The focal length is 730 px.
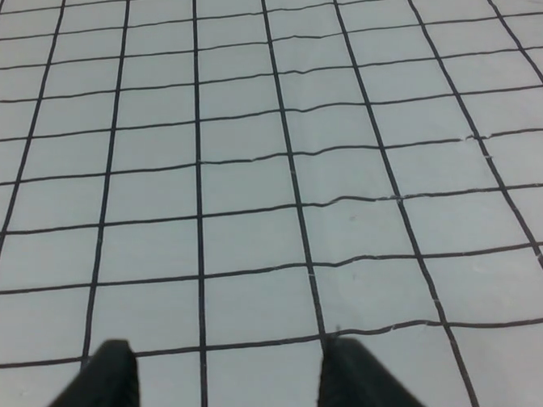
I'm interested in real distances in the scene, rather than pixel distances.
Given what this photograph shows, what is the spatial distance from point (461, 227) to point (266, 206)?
89 millimetres

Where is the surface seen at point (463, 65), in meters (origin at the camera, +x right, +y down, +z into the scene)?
(0.110, -0.079, 0.433)

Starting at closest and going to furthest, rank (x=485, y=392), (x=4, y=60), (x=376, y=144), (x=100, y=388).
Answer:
1. (x=100, y=388)
2. (x=485, y=392)
3. (x=376, y=144)
4. (x=4, y=60)

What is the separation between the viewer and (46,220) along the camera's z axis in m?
0.351

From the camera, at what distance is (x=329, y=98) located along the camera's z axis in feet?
1.366

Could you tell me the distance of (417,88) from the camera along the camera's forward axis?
16.47 inches

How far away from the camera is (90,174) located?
376mm

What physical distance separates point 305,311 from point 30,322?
11.7 cm

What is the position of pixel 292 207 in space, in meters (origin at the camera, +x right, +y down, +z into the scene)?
(0.010, 0.002, 0.350)

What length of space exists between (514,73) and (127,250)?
0.792 ft

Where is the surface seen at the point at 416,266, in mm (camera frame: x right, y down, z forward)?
(62, 27, 318)

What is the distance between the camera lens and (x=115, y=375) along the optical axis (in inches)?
3.88

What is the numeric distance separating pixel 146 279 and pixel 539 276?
16.5 cm

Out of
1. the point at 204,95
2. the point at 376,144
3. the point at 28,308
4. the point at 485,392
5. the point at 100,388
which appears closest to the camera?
the point at 100,388

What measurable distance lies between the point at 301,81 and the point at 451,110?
86mm

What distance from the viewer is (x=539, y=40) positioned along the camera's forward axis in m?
0.448

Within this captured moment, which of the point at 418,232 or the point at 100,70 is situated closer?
the point at 418,232

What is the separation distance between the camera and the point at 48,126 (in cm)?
41.0

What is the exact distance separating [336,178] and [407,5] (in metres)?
0.182

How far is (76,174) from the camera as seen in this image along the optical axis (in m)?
0.375

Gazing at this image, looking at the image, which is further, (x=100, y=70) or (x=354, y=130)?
(x=100, y=70)

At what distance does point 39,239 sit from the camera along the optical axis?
1.117 ft

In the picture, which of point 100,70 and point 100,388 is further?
point 100,70
